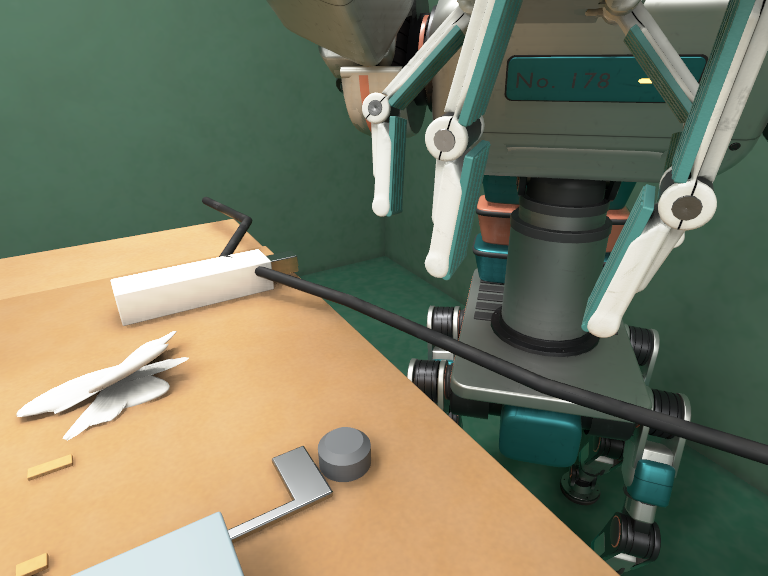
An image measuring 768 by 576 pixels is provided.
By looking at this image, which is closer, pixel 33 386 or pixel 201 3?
pixel 33 386

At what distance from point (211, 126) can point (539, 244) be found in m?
1.653

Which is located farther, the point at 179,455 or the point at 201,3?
the point at 201,3

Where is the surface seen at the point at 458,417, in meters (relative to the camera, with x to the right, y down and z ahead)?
(0.170, 0.295, 1.140)

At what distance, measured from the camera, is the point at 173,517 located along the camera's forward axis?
377mm

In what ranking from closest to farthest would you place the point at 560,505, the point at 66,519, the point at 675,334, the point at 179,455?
the point at 66,519
the point at 179,455
the point at 560,505
the point at 675,334

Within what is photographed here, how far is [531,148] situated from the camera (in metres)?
0.681

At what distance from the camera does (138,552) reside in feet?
0.961

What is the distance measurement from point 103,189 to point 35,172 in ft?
0.709

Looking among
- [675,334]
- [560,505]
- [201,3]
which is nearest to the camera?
[560,505]

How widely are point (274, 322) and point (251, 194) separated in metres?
1.702

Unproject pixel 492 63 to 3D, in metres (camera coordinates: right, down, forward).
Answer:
(0.039, -0.080, 0.179)

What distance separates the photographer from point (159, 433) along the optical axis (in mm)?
458

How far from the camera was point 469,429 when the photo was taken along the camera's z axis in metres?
1.500

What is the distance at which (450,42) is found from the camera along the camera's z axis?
271 millimetres

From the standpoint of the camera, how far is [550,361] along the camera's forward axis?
0.847m

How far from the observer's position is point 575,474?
1.250 meters

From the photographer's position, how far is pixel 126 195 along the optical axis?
1960 mm

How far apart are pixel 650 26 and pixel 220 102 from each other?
202.8 centimetres

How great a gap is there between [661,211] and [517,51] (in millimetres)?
481

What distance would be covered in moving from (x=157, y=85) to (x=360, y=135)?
2.932ft

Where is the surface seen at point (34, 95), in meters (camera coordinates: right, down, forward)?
(-1.186, -0.653, 1.701)
